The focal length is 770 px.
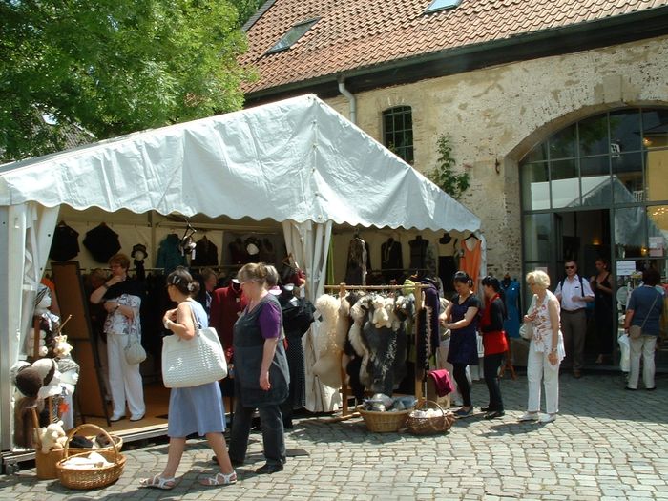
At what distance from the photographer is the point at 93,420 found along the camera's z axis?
8.21m

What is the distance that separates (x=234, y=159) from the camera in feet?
27.8

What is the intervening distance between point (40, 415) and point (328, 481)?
2599mm

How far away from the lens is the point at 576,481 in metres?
6.12

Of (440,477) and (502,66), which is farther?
(502,66)

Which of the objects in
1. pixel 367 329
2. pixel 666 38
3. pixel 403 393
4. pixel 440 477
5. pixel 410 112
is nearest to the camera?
pixel 440 477

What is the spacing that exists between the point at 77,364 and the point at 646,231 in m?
9.03

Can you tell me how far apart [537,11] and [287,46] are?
634 cm

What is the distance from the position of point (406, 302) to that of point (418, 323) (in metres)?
0.28

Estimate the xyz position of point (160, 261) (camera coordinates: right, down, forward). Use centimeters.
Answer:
(-236, 16, 1055)

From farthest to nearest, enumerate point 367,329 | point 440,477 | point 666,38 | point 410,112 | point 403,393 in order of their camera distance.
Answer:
point 410,112, point 666,38, point 403,393, point 367,329, point 440,477

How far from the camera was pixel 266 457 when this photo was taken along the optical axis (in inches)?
258

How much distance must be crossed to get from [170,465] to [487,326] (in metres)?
4.13

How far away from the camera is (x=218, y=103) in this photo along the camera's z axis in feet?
46.5

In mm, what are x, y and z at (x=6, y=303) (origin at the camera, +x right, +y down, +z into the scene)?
(-2810, 458, 6629)

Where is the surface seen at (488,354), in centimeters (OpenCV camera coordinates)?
(173, 117, 866)

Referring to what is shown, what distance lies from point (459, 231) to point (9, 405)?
702 cm

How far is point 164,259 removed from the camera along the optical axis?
10.5m

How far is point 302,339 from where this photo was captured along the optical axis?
8.88 m

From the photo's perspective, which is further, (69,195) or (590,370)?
(590,370)

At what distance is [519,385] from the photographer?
11555 mm

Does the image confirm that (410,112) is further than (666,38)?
Yes

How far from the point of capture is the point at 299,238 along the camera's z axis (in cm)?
904
